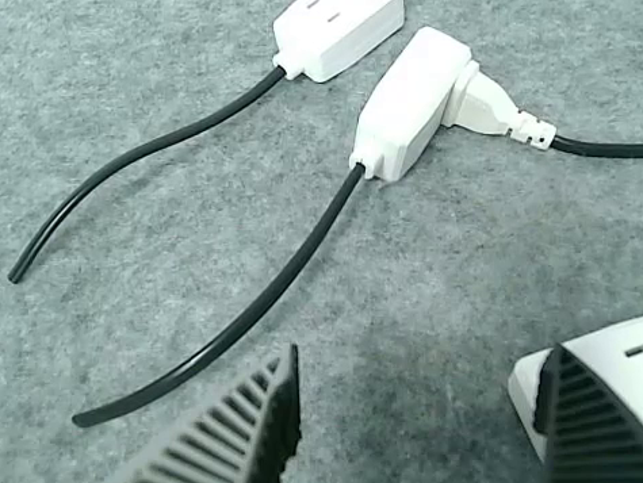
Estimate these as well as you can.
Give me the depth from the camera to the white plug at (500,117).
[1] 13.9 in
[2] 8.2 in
[2] 8.2 in
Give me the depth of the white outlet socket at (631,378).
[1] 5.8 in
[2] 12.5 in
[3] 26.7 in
[1] 5.8 in
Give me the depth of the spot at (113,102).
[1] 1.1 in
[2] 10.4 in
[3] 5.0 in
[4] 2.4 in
[2] 10.4 in
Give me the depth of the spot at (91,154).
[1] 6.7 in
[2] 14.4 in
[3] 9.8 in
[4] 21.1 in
[3] 9.8 in
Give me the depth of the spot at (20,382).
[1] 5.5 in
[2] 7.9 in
[2] 7.9 in
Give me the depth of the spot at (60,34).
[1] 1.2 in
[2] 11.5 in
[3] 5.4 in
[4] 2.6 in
[2] 11.5 in
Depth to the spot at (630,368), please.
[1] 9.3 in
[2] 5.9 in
[2] 5.9 in
